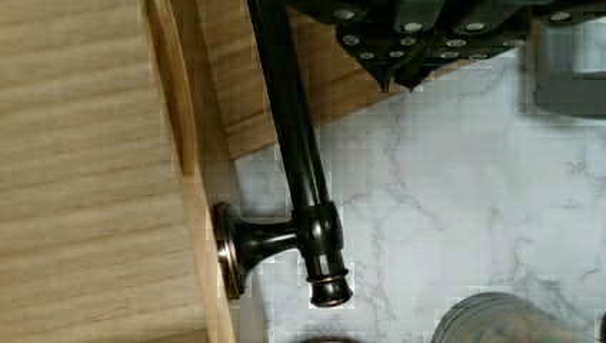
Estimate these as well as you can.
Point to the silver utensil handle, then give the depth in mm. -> not in view
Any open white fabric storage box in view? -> no
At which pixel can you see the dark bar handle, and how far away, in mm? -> <293, 143>, 244 millimeters
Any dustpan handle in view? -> no
